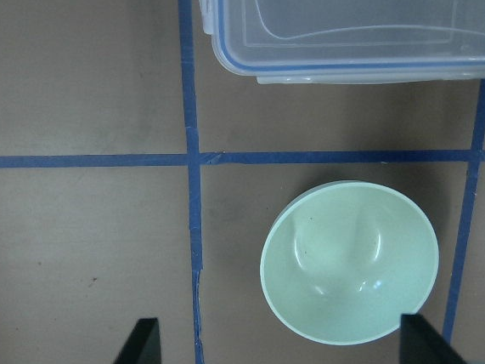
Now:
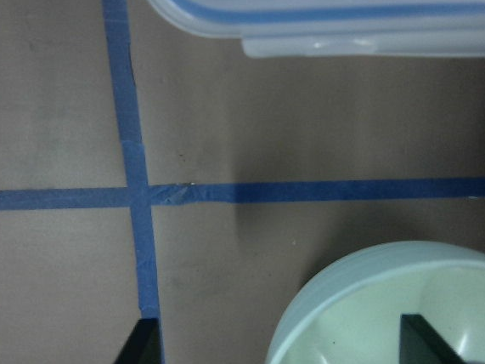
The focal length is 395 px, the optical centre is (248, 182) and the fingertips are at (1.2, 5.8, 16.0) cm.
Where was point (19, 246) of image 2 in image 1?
[123, 188]
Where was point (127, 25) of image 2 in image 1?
[193, 65]
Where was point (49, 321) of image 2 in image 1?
[135, 236]
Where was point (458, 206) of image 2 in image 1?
[375, 167]
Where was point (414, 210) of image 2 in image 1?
[349, 169]
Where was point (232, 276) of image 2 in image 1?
[245, 209]
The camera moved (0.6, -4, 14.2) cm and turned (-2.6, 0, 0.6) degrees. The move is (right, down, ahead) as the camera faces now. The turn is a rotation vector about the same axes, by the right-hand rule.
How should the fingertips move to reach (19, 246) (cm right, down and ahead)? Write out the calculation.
Same point in image 1: (123, 188)
Lens distortion: small
With the camera's turn undone = (123, 188) rotated by (2.6, 0, -0.6) degrees = (123, 171)
Parallax in x = 123 - 19 = 104 px
Pixels from centre = 123 - 248 = -125 px
Depth = (focal length · move right - pixels from centre · move ahead) / parallax = (395 · 0.6 - (-125) · 14.2) / 104 = (237 - (-1775)) / 104 = 2012 / 104 = 19.3 cm
Right of the camera = (x - centre x) · depth / focal length = (19 - 248) · 19.3 / 395 = -11.2 cm
Down from the camera = (y - centre y) · depth / focal length = (246 - 182) · 19.3 / 395 = 3.1 cm
Offset = (right, down, depth) - fingertips = (-11.2, 3.1, 19.3) - (1.2, 5.8, 16.0) = (-12.4, -2.7, 3.3) cm
Between the fingers? no
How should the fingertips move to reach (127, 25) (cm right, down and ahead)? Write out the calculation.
Same point in image 1: (193, 65)
Lens distortion: small
With the camera's turn undone = (193, 65) rotated by (2.6, 0, -0.6) degrees = (191, 46)
Parallax in x = 191 - 127 = 64 px
Pixels from centre = 191 - 248 = -57 px
Depth = (focal length · move right - pixels from centre · move ahead) / parallax = (395 · 0.6 - (-57) · 14.2) / 64 = (237 - (-809.4)) / 64 = 1046.4 / 64 = 16.4 cm
Right of the camera = (x - centre x) · depth / focal length = (127 - 248) · 16.4 / 395 = -5.0 cm
Down from the camera = (y - centre y) · depth / focal length = (25 - 182) · 16.4 / 395 = -6.5 cm
Offset = (right, down, depth) - fingertips = (-5.0, -6.5, 16.4) - (1.2, 5.8, 16.0) = (-6.2, -12.3, 0.4) cm
Between the fingers? no
